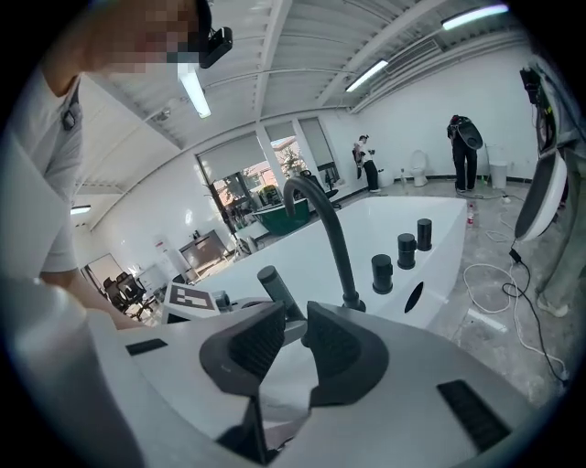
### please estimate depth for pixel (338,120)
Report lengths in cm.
Roughly 325.0 centimeters from the viewpoint.

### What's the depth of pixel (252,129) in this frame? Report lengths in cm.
Roughly 274.4 centimeters.

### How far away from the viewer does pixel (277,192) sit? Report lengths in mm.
3424 millimeters.

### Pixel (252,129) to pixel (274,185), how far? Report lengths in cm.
About 149.4 centimeters apart.

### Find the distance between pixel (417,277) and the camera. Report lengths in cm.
Close to 28.0 centimeters.

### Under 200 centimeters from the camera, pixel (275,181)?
Nope

